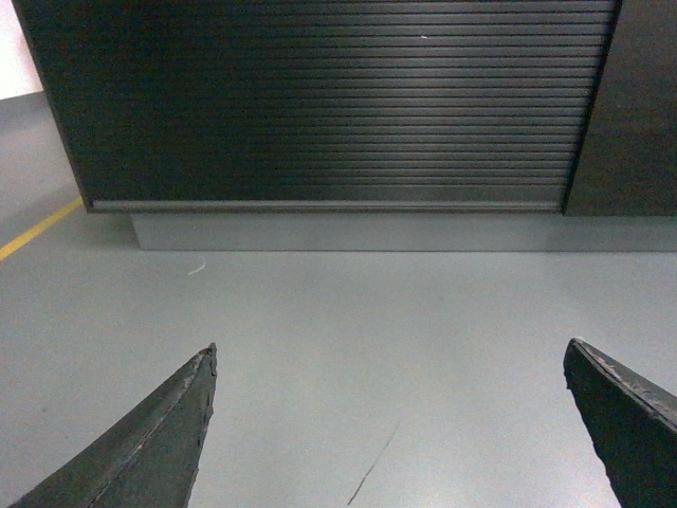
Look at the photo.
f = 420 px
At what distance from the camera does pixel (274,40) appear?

980 mm

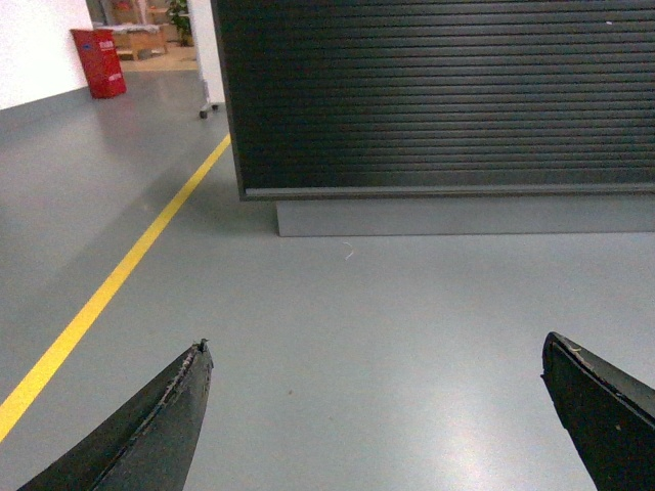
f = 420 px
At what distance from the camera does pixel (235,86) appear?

1094 mm

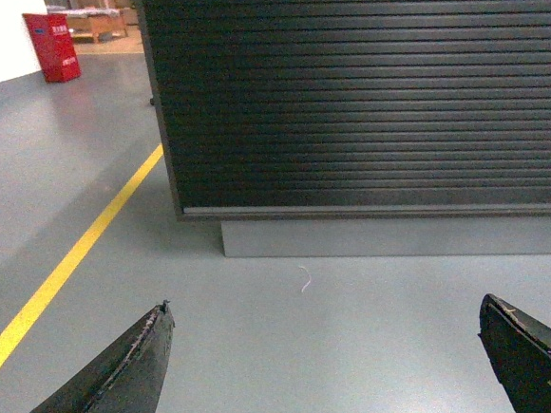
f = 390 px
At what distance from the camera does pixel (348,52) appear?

764 mm

